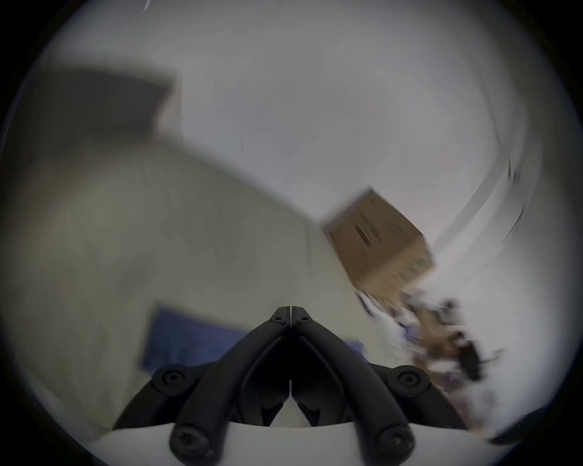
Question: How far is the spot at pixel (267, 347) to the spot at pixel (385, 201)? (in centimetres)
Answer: 121.3

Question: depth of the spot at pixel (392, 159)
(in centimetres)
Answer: 108.8

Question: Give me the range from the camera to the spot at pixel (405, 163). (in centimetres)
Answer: 111.1

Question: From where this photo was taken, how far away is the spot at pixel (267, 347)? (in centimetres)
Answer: 6.7

